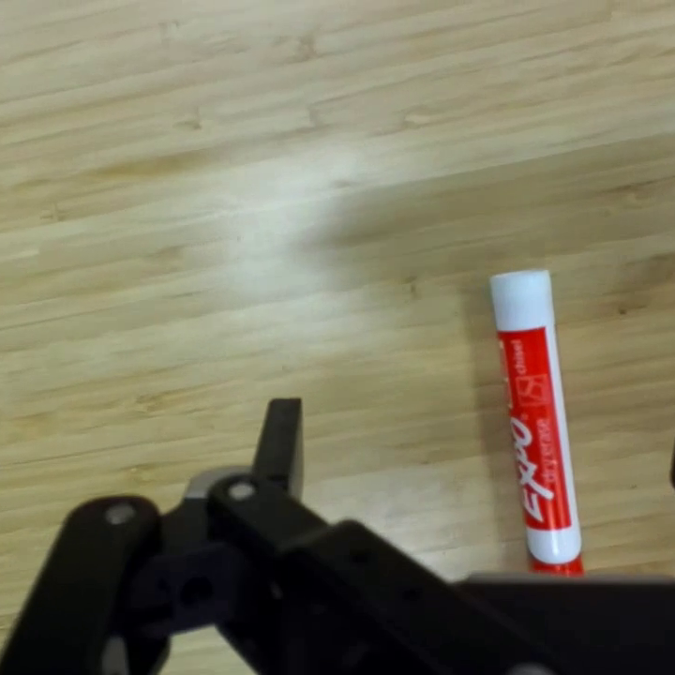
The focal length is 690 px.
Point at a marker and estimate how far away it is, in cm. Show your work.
Position in the image: (520, 289)
Endpoints: (511, 427), (566, 421)
Span in the image = √((566 - 511)² + (427 - 421)²) = 55 px
Actual span ≈ 1.7 cm
Distance = focal length × actual span / span in the image = 690 × 1.7 / 55 = 21.3 cm
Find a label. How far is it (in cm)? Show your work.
Position in the image: (525, 343)
Endpoints: (524, 331), (549, 529)
Span in the image = √((549 - 524)² + (529 - 331)²) = 200 px
Actual span ≈ 6.3 cm
Distance = focal length × actual span / span in the image = 690 × 6.3 / 200 = 21.7 cm
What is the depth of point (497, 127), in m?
0.208
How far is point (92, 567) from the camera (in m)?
0.095
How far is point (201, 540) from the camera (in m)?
0.112
